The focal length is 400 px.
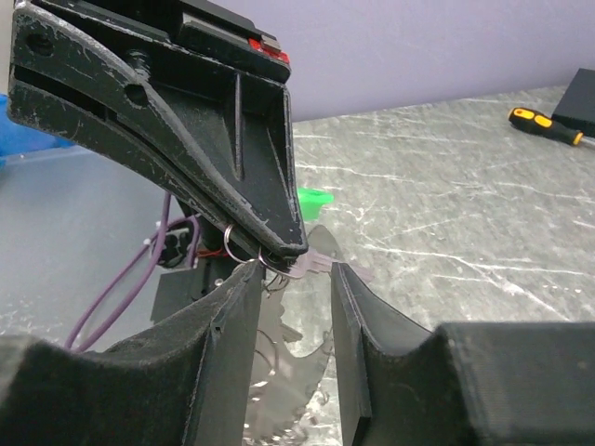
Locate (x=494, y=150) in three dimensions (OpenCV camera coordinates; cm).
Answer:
(28.3, -10.4, 56.8)

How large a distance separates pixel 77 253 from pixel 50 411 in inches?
22.86

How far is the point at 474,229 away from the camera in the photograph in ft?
1.543

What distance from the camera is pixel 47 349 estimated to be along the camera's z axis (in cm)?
3.6

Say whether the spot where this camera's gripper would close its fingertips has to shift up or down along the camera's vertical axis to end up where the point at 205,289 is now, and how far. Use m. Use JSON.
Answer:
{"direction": "down", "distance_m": 0.057}

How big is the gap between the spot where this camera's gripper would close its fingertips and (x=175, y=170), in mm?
60

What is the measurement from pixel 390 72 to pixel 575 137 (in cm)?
29.8

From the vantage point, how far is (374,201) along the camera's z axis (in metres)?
0.533

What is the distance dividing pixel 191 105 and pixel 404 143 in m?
0.500

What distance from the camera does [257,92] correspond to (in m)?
0.176

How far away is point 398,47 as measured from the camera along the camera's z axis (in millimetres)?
643

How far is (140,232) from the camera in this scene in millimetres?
556

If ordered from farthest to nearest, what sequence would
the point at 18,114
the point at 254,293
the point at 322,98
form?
the point at 322,98
the point at 18,114
the point at 254,293

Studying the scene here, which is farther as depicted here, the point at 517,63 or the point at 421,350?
the point at 517,63

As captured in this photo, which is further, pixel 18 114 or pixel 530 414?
pixel 18 114

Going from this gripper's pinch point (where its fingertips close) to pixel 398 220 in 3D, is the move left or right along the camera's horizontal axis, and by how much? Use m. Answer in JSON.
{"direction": "right", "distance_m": 0.127}

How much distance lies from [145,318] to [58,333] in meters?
0.101

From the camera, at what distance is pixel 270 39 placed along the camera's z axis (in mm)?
178

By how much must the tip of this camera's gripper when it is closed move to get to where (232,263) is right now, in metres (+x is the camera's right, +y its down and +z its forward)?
(-0.076, 0.030, 0.333)

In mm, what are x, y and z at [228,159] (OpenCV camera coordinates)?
(-27, -25, 157)

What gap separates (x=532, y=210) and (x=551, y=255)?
7.3 cm

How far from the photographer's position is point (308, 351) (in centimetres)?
39.5

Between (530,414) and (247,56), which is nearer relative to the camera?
(530,414)

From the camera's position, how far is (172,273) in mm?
491

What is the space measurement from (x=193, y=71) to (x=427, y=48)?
589 mm

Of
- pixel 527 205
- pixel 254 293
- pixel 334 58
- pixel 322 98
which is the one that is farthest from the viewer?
pixel 322 98

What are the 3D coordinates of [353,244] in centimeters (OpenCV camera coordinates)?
(6.8, 2.6, 48.5)
